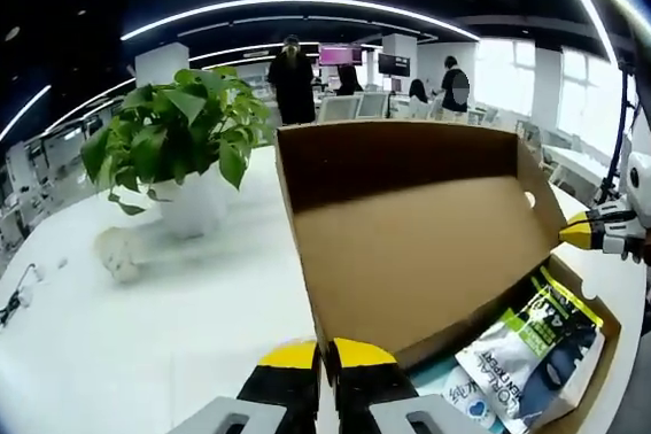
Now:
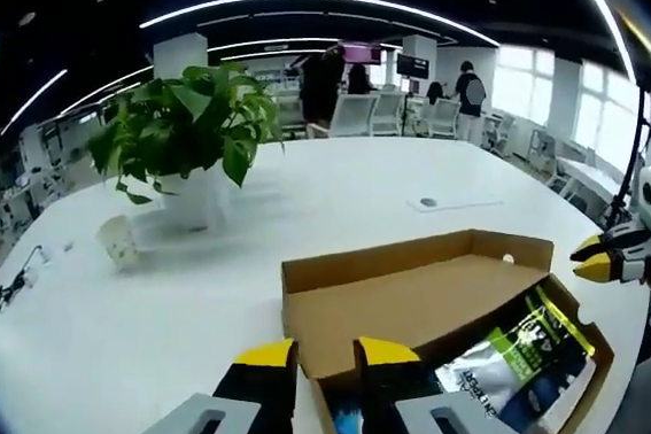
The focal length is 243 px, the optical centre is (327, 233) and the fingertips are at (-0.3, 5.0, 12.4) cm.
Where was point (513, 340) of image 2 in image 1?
[525, 319]
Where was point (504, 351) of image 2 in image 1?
[518, 330]
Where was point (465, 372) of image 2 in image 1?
[484, 354]
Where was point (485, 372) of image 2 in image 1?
[503, 351]
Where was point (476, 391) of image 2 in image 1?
[497, 371]
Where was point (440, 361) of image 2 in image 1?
[459, 345]
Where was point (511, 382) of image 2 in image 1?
[529, 358]
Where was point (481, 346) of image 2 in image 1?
[496, 327]
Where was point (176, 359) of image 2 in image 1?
[186, 371]
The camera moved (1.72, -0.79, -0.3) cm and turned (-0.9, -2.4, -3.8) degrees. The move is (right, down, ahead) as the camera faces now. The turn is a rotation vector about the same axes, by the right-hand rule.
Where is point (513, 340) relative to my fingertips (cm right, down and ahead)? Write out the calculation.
Same point in image 1: (525, 319)
Lens distortion: too large to triangulate
Depth by eye ≈ 16.6 cm
Right of the camera ≈ 18.0 cm
Down from the camera ≈ 10.4 cm
Offset = (right, down, depth) - fingertips = (18.0, 10.4, 16.6) - (-0.3, 5.0, 12.4) = (18.3, 5.4, 4.2) cm
Between the fingers? no
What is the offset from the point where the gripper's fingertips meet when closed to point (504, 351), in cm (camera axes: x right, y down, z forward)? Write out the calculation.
Same point in image 1: (518, 330)
Lens distortion: too large to triangulate
Depth by eye ≈ 16.2 cm
Right of the camera ≈ 16.6 cm
Down from the camera ≈ 11.1 cm
Offset = (right, down, depth) - fingertips = (16.6, 11.1, 16.2) - (-0.3, 5.0, 12.4) = (16.9, 6.1, 3.8) cm
Between the fingers? no
